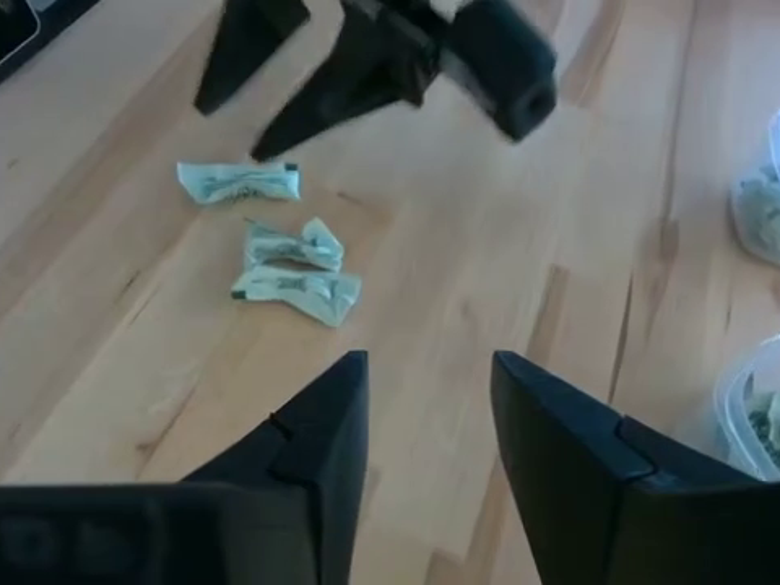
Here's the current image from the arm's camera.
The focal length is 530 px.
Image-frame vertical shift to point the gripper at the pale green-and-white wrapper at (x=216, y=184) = Up
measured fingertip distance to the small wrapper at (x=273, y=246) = 16.3 cm
